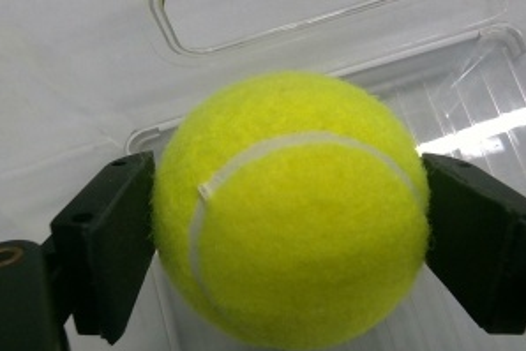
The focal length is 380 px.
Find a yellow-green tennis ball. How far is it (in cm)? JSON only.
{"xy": [290, 182], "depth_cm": 7.9}
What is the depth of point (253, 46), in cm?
14.6
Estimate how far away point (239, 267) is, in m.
0.085
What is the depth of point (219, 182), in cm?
8.2
